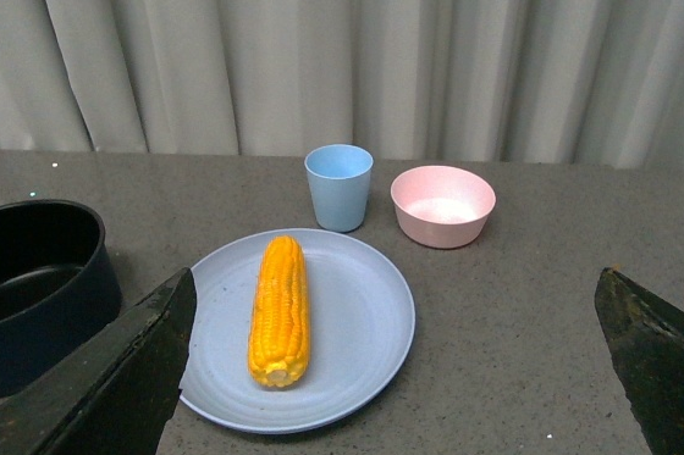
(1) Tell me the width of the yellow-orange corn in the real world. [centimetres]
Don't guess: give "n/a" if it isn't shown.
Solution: Approximately 4.7 cm
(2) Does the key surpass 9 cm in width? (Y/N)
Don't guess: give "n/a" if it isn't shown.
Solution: n/a
